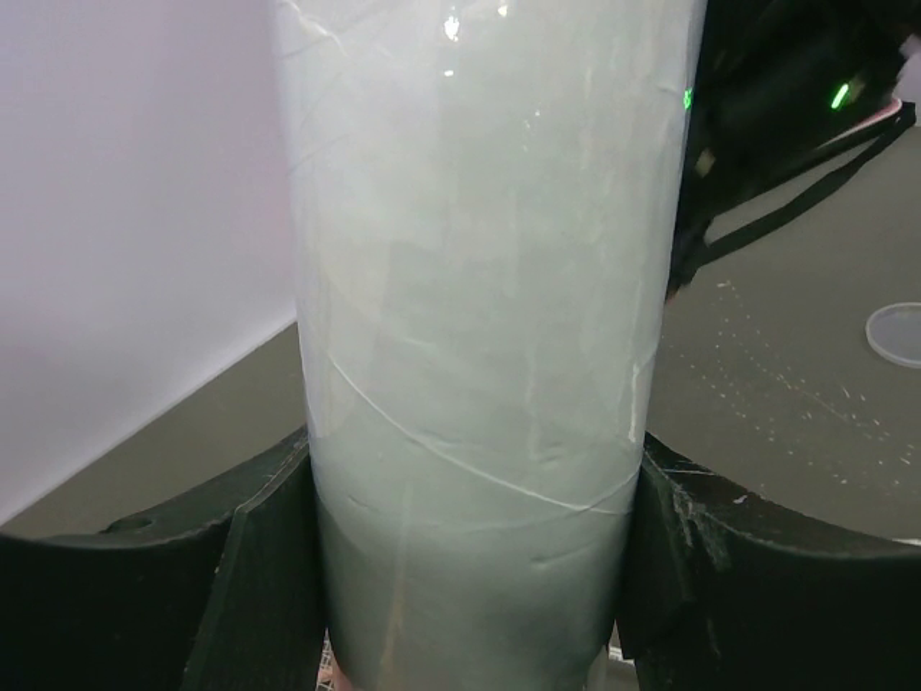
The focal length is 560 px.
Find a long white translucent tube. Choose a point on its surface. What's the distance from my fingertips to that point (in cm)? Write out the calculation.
Where the fingertips would meet: at (471, 419), depth ≈ 14.9 cm
Long white translucent tube: at (484, 147), depth ≈ 6.4 cm
Forward = object depth - fingertip depth = 6.4 - 14.9 = -8.5 cm
Right of the fingertips ≈ 0.1 cm
Down from the fingertips ≈ -4.2 cm
Straight-line distance = √(forward² + right² + down²) = √((-8.5)² + 0.1² + (-4.2)²) = 9.5 cm
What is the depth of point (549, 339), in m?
0.072
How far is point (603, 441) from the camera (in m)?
0.082
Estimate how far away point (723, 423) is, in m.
0.427
